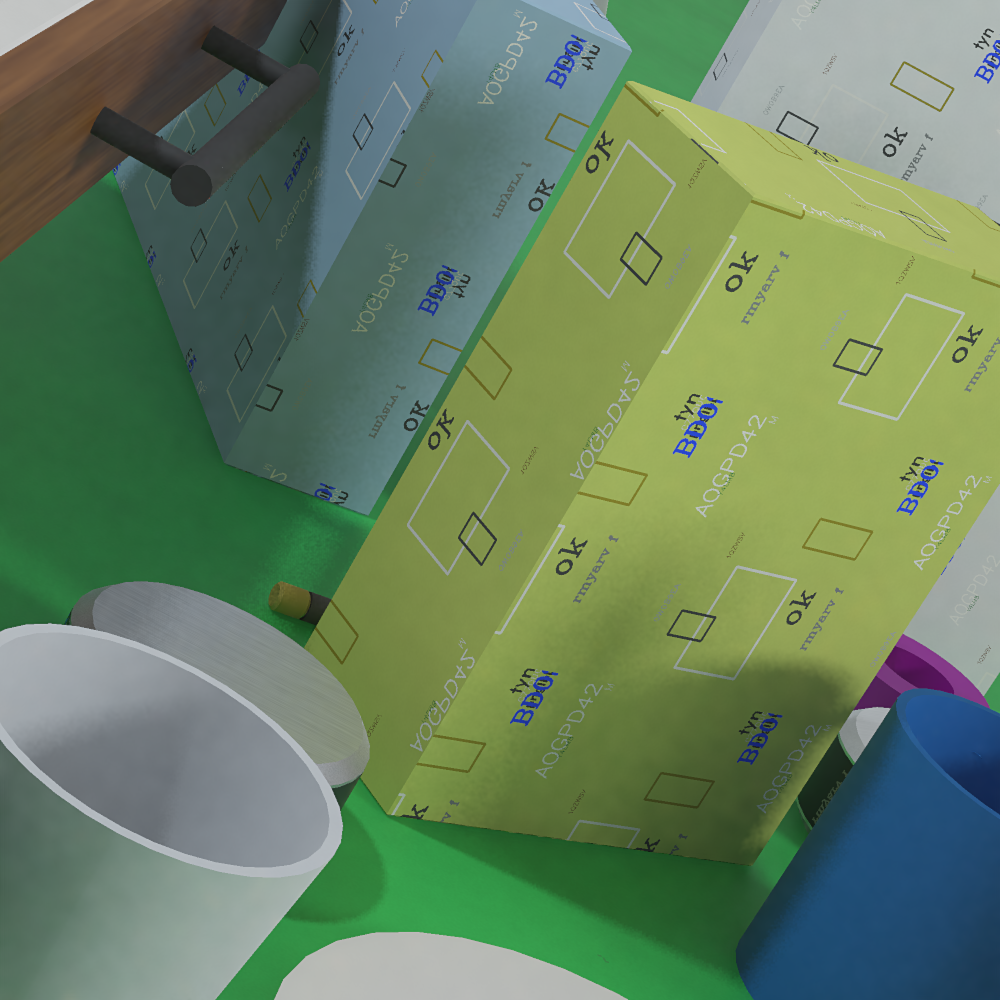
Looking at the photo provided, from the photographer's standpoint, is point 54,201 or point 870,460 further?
point 870,460

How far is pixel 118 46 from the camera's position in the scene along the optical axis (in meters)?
0.76

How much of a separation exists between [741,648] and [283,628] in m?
0.14

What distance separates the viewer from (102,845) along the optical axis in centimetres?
58.1

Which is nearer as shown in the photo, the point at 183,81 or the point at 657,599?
the point at 657,599

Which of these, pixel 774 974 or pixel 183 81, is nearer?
pixel 774 974

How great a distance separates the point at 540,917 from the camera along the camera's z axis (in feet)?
2.75

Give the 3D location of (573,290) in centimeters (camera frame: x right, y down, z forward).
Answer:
(2.0, -5.6, 82.5)

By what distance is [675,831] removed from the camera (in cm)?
91.1

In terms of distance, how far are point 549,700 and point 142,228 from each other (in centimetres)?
36.9

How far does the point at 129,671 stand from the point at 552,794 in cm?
24.6

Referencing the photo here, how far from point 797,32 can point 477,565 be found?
0.32m

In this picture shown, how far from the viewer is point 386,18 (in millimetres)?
1007

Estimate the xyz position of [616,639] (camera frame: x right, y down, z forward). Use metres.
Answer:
(0.032, 0.038, 0.850)

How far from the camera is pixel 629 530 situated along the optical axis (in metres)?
0.83

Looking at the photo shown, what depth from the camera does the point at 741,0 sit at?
229.5cm

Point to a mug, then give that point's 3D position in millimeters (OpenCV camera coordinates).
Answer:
(894, 870), at (106, 100, 833)

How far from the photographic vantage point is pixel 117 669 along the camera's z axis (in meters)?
0.65
